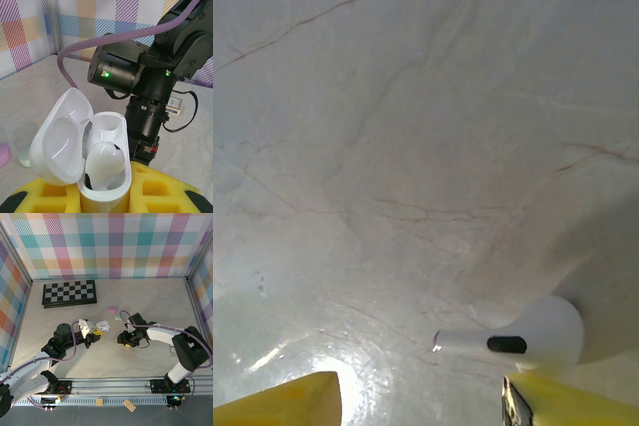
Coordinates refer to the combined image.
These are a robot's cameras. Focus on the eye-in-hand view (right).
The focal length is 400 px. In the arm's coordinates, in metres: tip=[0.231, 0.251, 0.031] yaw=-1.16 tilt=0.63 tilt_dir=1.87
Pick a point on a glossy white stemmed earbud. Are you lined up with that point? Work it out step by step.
Glossy white stemmed earbud: at (541, 336)
Spot straight below the gripper: (461, 352)
Error right in the picture ≈ 0.022 m
Error up in the picture ≈ 0.017 m
Picture right, in the arm's axes = (cos(yaw), sin(yaw)) = (cos(-1.16), sin(-1.16)) = (0.399, -0.917)
Picture up, in the arm's axes = (-sin(yaw), cos(yaw)) = (0.917, 0.399)
Move = error right · picture right + error up · picture up = 0.022 · (0.399, -0.917) + 0.017 · (0.917, 0.399) = (0.024, -0.013) m
Goal = tip + move = (0.231, 0.251) + (0.024, -0.013) = (0.255, 0.238) m
Length of the move = √(0.024² + (-0.013)²) = 0.027 m
Lined up (within 0.02 m)? 0.027 ≥ 0.02, so no
